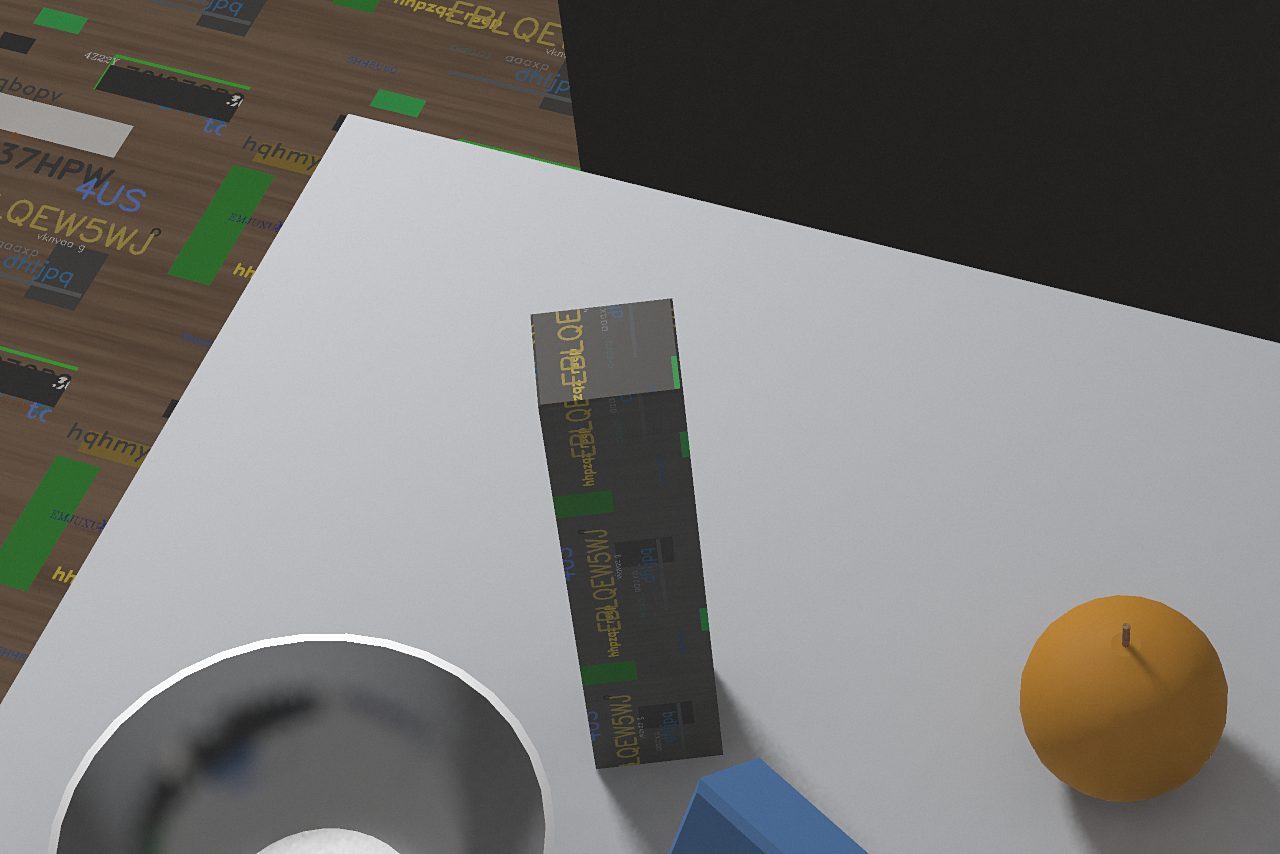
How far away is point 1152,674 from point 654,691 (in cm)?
16.4

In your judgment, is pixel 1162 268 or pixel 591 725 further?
pixel 1162 268

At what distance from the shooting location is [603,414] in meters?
1.117

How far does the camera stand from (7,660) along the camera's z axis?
7.145 feet

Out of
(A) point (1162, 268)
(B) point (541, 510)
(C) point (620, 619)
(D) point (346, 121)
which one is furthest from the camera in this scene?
(A) point (1162, 268)

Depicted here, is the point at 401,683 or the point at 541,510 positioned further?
the point at 541,510

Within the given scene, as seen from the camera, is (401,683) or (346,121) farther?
(346,121)

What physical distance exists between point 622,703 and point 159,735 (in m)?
0.155

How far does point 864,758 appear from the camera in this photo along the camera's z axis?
4.142ft

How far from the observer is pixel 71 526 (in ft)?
7.335

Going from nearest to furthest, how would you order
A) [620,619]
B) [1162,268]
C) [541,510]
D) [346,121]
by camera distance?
[620,619], [541,510], [346,121], [1162,268]

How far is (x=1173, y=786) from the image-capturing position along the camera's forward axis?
1.219m

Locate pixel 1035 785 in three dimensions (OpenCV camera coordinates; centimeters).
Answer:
(13.3, 12.0, 125.1)

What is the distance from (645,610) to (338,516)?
18.5cm

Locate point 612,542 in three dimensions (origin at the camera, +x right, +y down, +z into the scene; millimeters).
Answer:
(-9, 36, 1168)

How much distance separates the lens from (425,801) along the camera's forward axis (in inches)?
49.30

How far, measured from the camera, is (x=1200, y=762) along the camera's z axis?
1216mm

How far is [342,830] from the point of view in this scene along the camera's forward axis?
4.121 ft

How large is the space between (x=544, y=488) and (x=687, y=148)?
429 mm

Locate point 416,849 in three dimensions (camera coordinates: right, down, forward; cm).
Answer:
(-7.5, 14.2, 124.8)

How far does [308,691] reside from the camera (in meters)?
1.257

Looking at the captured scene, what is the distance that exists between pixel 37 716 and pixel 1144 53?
56.8 cm
